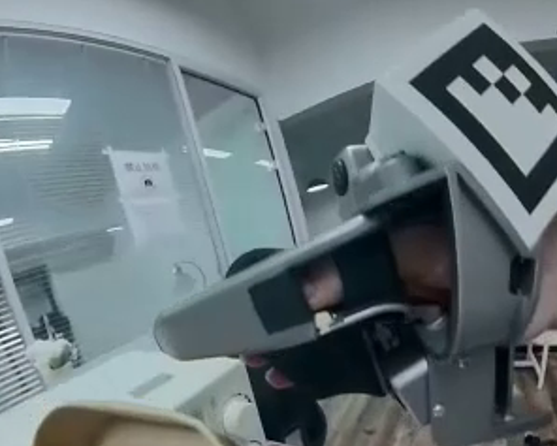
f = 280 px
Tell me: the surface at column 64, row 149 or the surface at column 221, row 113, which is nearer the camera? the surface at column 64, row 149
Tell me: the surface at column 426, row 271 or the surface at column 142, row 249, which is nearer the camera? the surface at column 426, row 271
Tell me: the surface at column 373, row 172 or the surface at column 256, row 230, which is nearer the camera? the surface at column 373, row 172
What's the range from the camera to the surface at column 234, row 113 (inches)? 84.8 inches
Straight-line distance, the surface at column 256, row 230 to the surface at column 234, row 113 (inches)? 35.1 inches
